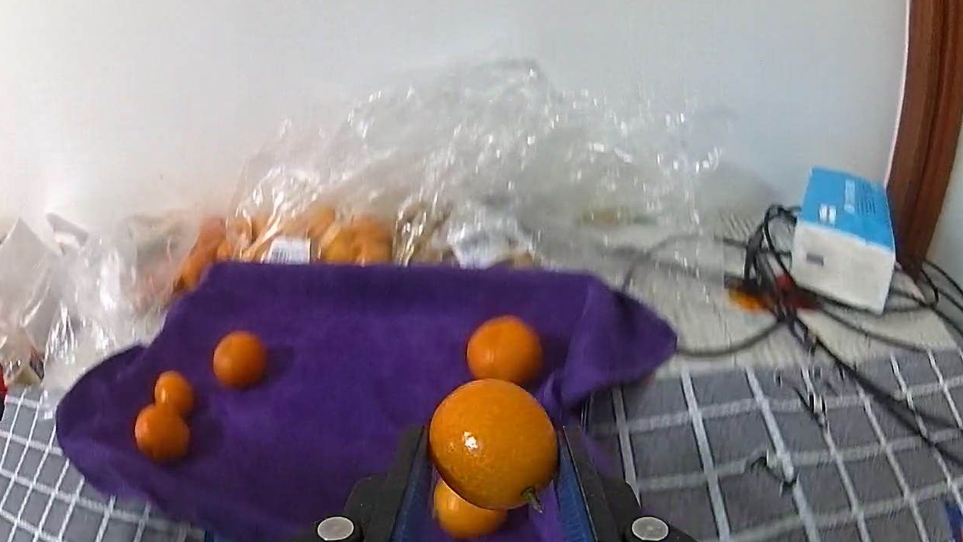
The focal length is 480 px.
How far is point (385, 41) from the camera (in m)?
0.37
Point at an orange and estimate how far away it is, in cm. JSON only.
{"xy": [493, 449], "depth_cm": 10.3}
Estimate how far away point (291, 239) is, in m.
0.39
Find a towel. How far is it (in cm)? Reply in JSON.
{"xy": [365, 345], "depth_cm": 32.1}
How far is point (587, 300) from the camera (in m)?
0.29
